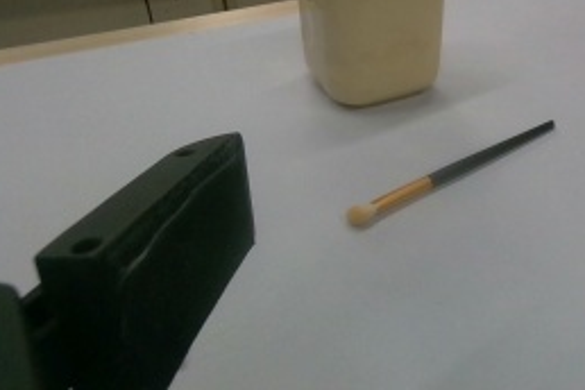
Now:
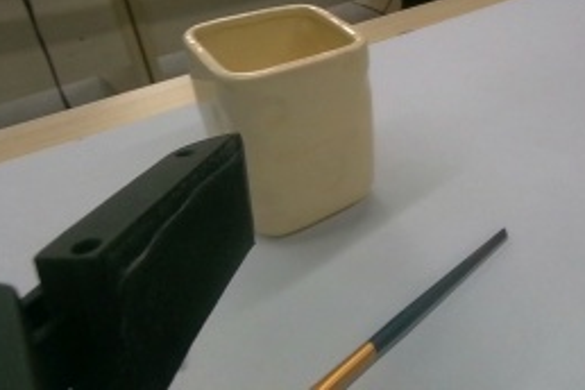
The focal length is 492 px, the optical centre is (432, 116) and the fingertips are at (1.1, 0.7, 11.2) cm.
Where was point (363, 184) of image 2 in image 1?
[429, 75]
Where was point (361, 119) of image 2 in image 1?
[434, 11]
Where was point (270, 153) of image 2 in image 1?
[356, 21]
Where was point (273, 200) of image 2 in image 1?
[351, 70]
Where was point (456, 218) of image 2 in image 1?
[509, 111]
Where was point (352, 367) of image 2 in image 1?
[410, 192]
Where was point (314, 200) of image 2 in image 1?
[385, 77]
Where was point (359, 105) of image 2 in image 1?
out of view
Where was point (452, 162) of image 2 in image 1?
[509, 73]
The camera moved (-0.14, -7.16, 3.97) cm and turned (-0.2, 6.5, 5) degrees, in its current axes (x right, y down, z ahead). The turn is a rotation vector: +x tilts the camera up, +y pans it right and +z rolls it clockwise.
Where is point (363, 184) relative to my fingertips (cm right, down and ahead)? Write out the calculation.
Same point in image 1: (429, 75)
Lens distortion: small
Without the rotation = (429, 75) rotated by (0.2, -6.5, -5) degrees = (369, 76)
Disparity in y = 76 − 184 = -108 px
Pixels from centre = 76 − 116 = -40 px
Depth = (focal length × move down − pixels from centre × move ahead) ÷ disparity = (492 × (-7.16) − (-40) × 3.97) ÷ (-108) = (-3522.72 − (-158.8)) ÷ (-108) = -3363.92 ÷ (-108) = 31.1 cm
Right of the camera = (x − centre x) × depth ÷ focal length = (363 − 432) × 31.1 ÷ 492 = -4.4 cm
Down from the camera = (y − centre y) × depth ÷ focal length = (184 − 116) × 31.1 ÷ 492 = 4.3 cm
From the fingertips = (right, down, depth) − fingertips = (-4.4, 4.3, 31.1) − (1.1, 0.7, 11.2) = (-5.5, 3.6, 19.9) cm
Between the fingers? no
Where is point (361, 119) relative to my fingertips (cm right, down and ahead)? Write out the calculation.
Same point in image 1: (434, 11)
Lens distortion: small
Without the rotation = (434, 11) rotated by (0.2, -6.5, -5) degrees = (369, 11)
Disparity in y = 11 − 119 = -108 px
Pixels from centre = 11 − 116 = -105 px
Depth = (focal length × move down − pixels from centre × move ahead) ÷ disparity = (492 × (-7.16) − (-105) × 3.97) ÷ (-108) = (-3522.72 − (-416.85)) ÷ (-108) = -3105.87 ÷ (-108) = 28.8 cm
Right of the camera = (x − centre x) × depth ÷ focal length = (361 − 432) × 28.8 ÷ 492 = -4.2 cm
Down from the camera = (y − centre y) × depth ÷ focal length = (119 − 116) × 28.8 ÷ 492 = 0.2 cm
From the fingertips = (right, down, depth) − fingertips = (-4.2, 0.2, 28.8) − (1.1, 0.7, 11.2) = (-5.3, -0.5, 17.6) cm
Between the fingers? no
